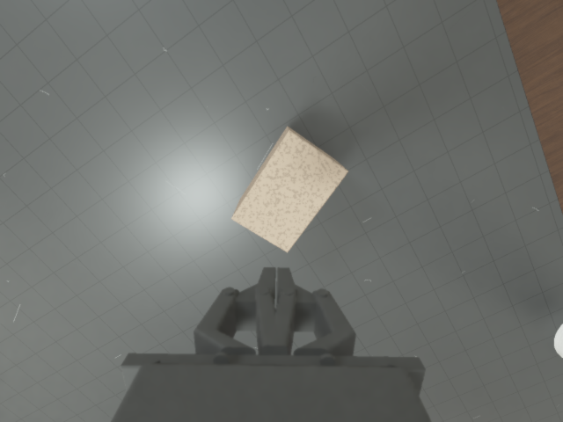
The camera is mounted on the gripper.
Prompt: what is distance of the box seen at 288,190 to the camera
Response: Close to 24.8cm.

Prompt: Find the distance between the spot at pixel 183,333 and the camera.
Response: 37.6cm or so.

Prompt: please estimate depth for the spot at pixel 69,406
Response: I'd estimate 41.8cm.

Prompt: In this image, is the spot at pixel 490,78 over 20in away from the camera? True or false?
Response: False.

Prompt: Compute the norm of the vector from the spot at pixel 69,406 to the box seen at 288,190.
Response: 46.9cm or so.

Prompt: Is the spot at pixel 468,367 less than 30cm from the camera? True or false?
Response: False.

